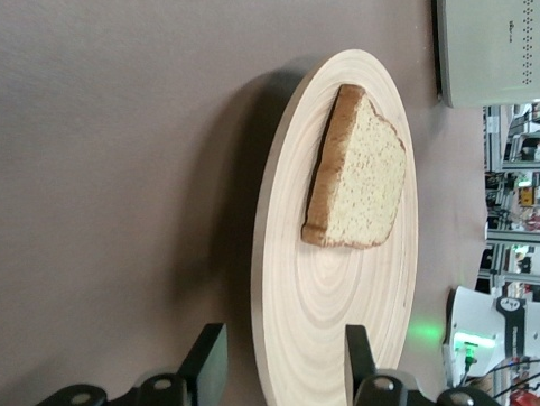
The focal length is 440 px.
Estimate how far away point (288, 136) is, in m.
0.235
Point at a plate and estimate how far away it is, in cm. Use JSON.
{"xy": [332, 319], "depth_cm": 35.6}
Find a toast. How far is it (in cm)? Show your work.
Position in the image: (360, 178)
Edge pixels: (343, 246), (374, 108)
Apparent size = √((374 - 343)² + (246 - 108)²) = 141 px
Real size ≈ 10.8 cm
Distance from the camera = focal length × real size / apparent size = 440 × 10.8 / 141 = 33.7 cm
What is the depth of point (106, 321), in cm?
18.8
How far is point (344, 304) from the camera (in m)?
0.379
